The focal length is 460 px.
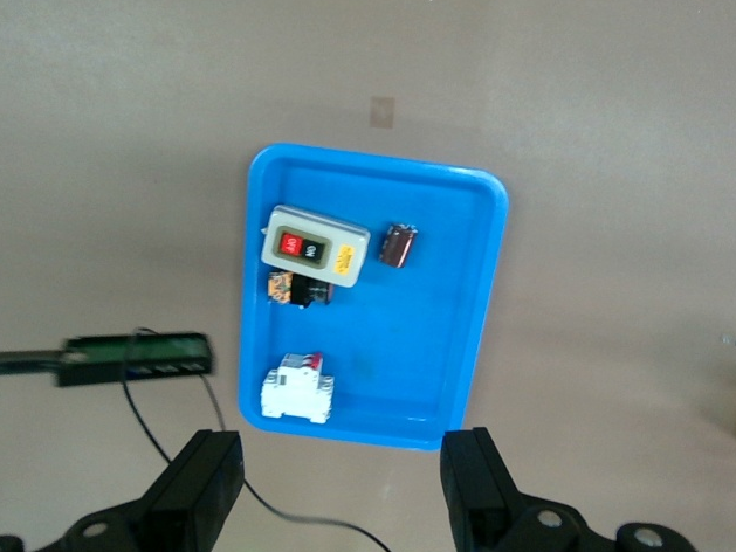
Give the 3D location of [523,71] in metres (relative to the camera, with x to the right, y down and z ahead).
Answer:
(0.152, -0.200, 0.442)

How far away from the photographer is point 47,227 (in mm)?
506

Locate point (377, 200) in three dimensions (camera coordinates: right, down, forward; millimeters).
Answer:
(10, -80, 483)

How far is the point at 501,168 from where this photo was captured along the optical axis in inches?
18.49

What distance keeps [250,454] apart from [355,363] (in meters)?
0.192

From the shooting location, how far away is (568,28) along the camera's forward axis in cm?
43.0

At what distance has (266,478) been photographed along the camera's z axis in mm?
595

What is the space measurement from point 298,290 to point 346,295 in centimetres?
5.9

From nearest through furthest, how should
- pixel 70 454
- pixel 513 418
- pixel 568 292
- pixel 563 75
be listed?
pixel 563 75
pixel 568 292
pixel 513 418
pixel 70 454

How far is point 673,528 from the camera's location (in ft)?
1.950

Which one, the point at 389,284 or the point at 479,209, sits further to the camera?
the point at 389,284

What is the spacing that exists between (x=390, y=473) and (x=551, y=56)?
0.514m

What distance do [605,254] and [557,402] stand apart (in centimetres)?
18.9

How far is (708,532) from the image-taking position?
0.594 m

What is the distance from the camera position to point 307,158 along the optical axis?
0.453 meters

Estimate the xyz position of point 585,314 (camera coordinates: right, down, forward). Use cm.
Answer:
(24.8, 4.3, 51.2)

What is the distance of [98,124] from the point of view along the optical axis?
47.2 centimetres

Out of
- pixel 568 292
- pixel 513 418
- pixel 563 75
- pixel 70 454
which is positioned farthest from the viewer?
pixel 70 454

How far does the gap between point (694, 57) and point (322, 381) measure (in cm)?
50.6

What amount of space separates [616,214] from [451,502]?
0.449 meters

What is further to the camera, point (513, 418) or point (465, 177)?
point (513, 418)

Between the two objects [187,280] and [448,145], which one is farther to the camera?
[187,280]

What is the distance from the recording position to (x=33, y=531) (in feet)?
2.082
